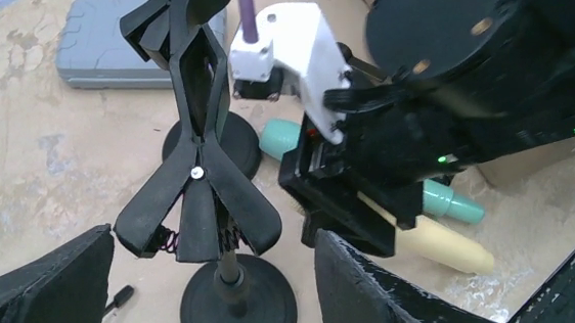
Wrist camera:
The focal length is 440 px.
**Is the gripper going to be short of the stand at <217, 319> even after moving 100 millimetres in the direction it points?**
No

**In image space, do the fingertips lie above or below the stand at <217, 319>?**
Above

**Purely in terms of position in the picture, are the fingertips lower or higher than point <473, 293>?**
Higher

